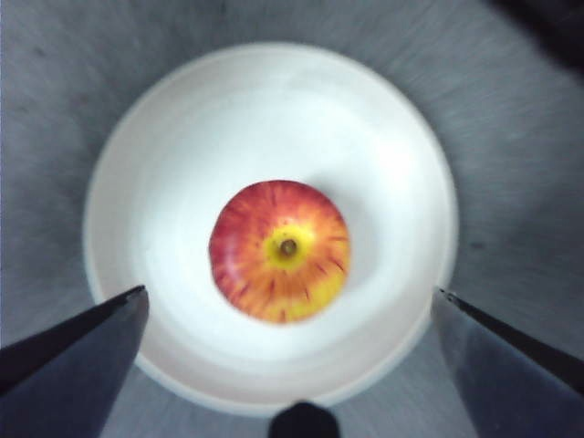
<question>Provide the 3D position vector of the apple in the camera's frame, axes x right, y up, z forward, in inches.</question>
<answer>-0.3, -0.5, 7.2</answer>
